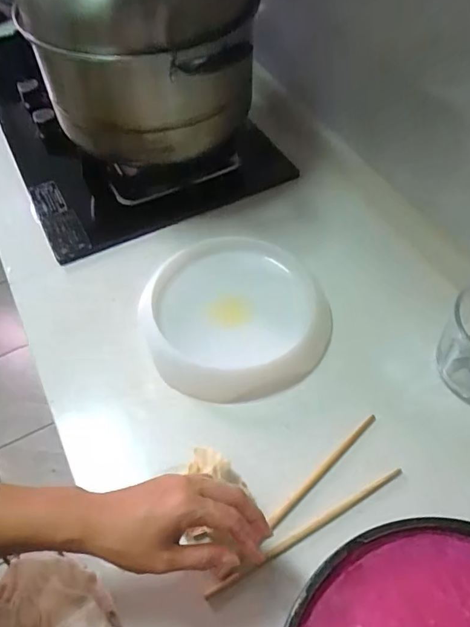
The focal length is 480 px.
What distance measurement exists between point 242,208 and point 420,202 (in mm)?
260

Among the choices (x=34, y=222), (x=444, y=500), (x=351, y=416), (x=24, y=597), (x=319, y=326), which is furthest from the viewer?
(x=34, y=222)

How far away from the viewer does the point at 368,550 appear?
420 mm

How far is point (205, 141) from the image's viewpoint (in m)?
0.659

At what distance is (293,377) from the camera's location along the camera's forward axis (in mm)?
584

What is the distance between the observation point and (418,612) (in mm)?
396

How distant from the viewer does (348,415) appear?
55.1cm

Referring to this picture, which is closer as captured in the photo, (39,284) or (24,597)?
(24,597)

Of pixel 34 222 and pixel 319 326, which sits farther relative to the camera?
pixel 34 222

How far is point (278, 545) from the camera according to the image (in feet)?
1.549

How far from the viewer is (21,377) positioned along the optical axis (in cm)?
139.9

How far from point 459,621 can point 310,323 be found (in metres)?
0.334

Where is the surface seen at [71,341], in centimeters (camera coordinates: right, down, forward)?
(-21.3, 3.6, 62.7)

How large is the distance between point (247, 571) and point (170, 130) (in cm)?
52.2

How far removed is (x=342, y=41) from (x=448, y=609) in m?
0.722

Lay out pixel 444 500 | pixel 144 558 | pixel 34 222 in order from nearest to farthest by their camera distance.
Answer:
pixel 144 558, pixel 444 500, pixel 34 222

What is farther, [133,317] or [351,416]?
[133,317]

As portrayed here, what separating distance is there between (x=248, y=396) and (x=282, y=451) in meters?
0.083

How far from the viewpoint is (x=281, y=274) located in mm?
623

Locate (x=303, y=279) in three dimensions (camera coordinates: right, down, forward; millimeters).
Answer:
(88, -44, 618)

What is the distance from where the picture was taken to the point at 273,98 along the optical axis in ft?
2.670

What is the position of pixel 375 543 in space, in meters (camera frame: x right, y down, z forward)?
(0.124, 0.203, 0.422)

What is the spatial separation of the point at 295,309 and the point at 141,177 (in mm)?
311
